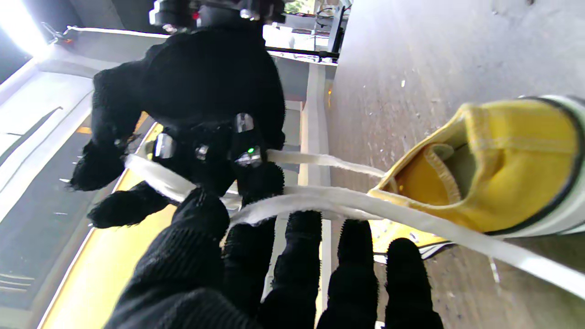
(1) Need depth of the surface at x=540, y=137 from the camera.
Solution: 0.087 m
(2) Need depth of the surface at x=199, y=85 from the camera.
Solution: 0.128 m
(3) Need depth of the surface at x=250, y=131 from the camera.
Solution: 0.130 m
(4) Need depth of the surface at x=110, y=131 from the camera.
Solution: 0.128 m
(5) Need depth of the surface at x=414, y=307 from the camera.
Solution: 0.095 m
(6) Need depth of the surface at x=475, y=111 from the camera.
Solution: 0.096 m
